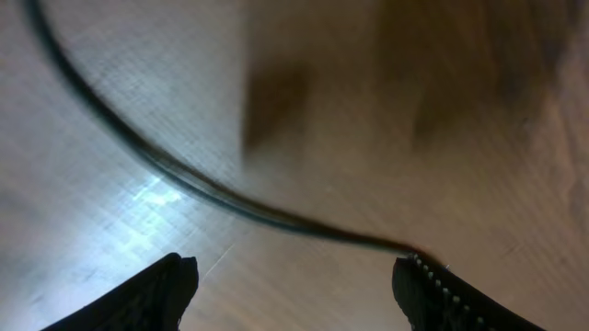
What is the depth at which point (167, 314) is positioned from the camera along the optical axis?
8.5cm

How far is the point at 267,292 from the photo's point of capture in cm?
16.2

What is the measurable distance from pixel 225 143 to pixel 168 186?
0.106 ft

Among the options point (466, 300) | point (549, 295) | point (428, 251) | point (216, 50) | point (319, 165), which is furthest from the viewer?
point (549, 295)

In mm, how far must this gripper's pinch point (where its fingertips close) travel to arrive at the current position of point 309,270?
68

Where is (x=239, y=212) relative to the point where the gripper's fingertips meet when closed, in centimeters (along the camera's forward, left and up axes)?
(4.5, 2.6, 1.2)

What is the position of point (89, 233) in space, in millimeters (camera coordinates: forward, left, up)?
(137, 96, -32)

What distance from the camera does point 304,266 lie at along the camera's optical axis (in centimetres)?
15.8

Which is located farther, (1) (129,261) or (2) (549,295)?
(2) (549,295)

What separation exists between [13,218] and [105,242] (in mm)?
38

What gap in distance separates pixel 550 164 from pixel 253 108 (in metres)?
0.149

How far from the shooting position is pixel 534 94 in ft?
0.434

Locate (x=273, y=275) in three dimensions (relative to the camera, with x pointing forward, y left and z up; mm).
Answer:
(158, 12, -58)

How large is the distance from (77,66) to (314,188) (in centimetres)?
10.5

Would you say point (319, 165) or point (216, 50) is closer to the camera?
point (216, 50)

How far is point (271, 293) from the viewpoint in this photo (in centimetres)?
16.3

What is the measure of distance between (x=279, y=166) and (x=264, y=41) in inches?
2.04

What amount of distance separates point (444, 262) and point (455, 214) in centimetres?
3.2

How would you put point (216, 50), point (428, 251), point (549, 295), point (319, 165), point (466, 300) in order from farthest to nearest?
point (549, 295) → point (428, 251) → point (319, 165) → point (216, 50) → point (466, 300)

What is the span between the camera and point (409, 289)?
0.095 meters

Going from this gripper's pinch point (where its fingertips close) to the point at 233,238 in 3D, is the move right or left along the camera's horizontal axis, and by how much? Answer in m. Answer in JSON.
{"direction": "left", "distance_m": 0.030}

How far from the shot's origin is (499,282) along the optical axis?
0.584ft

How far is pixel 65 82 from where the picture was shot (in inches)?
4.36

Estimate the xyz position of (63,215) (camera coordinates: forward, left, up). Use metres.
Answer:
(0.132, 0.104, -0.022)

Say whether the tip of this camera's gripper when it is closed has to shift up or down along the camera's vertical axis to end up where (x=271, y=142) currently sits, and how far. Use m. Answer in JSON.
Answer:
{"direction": "up", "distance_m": 0.044}

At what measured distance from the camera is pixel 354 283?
16.6 cm

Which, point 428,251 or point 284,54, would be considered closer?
point 284,54
